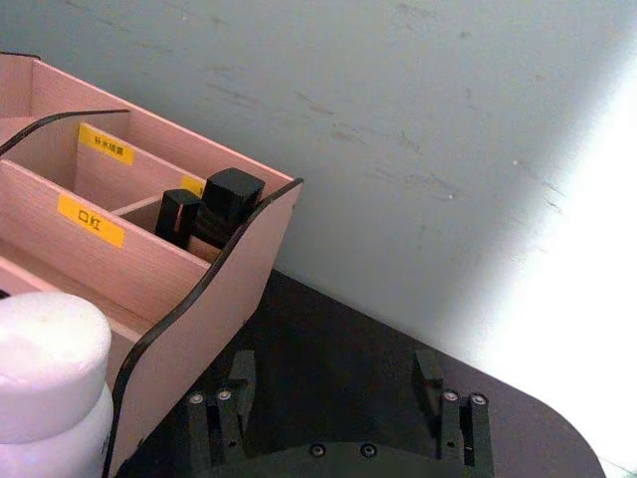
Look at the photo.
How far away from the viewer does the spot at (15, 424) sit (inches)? About 3.9 in.
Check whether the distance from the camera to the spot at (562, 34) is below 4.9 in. No.
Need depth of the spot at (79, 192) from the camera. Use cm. About 31.7 cm.
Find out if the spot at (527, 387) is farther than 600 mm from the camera No.
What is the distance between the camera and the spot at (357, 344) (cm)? About 38.1 cm.
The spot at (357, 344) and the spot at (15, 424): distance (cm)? About 31.0 cm.
